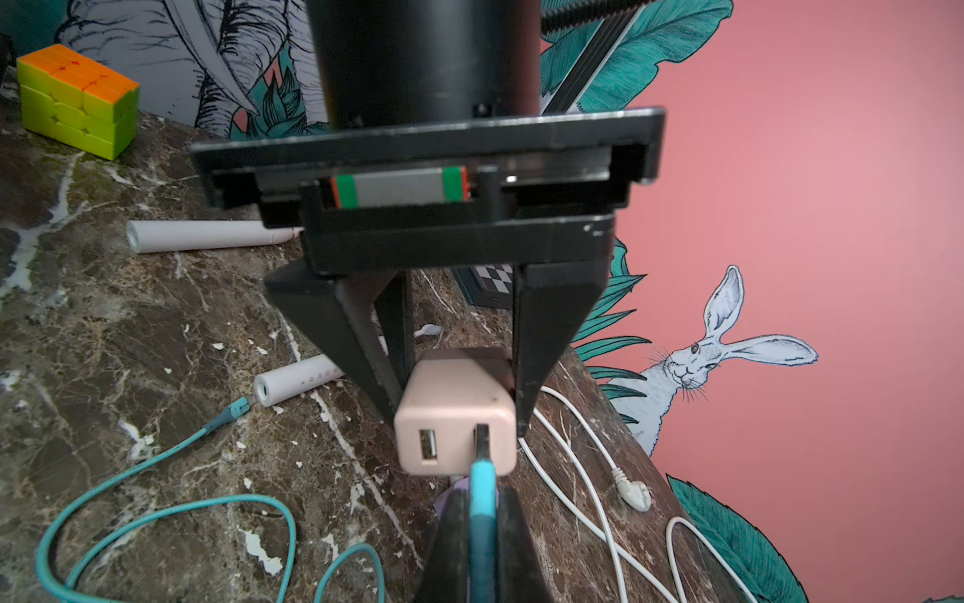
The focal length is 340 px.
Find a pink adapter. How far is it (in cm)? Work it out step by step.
Position in the image: (451, 443)
Edges: (394, 416), (515, 410)
Apparent size = √((515 - 394)² + (416 - 410)²) = 121 px
True size ≈ 3.9 cm
Depth = focal length · true size / apparent size = 340 · 3.9 / 121 = 11.0 cm
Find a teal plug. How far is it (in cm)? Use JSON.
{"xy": [480, 482], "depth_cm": 8.9}
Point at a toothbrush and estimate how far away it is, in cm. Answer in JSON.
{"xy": [297, 383], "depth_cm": 27.3}
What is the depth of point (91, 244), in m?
0.27
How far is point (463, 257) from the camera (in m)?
0.07
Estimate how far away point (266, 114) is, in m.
0.50
